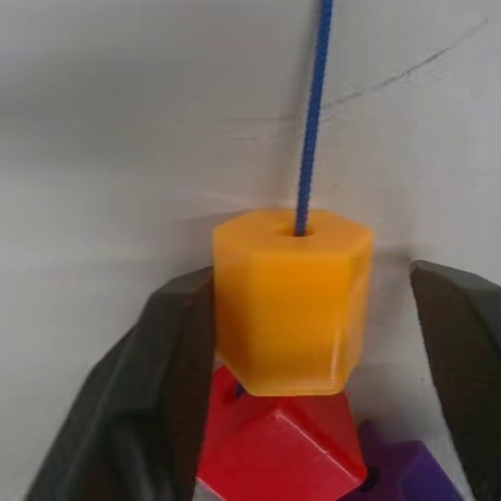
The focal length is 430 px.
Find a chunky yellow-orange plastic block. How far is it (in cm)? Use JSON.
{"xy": [292, 294], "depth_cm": 7.7}
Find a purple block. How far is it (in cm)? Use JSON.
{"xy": [405, 473], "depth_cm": 10.4}
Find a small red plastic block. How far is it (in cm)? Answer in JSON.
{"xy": [272, 449], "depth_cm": 8.9}
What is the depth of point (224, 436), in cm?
9.0
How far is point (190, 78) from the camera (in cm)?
9.0
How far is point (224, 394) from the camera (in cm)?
9.9
